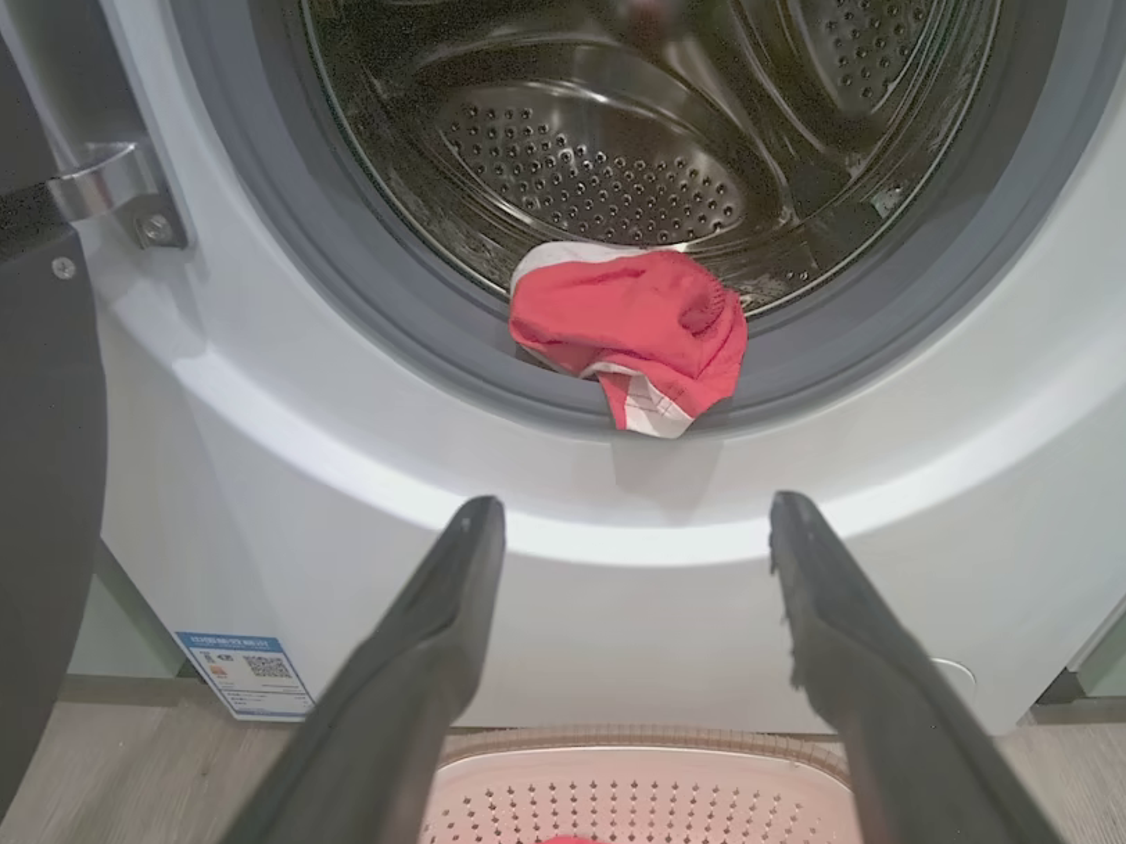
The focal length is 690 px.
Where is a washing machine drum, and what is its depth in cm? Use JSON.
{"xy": [792, 114], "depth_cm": 59.3}
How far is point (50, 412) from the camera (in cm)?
24.0
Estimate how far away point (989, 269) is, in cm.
29.1
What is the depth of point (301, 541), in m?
0.380
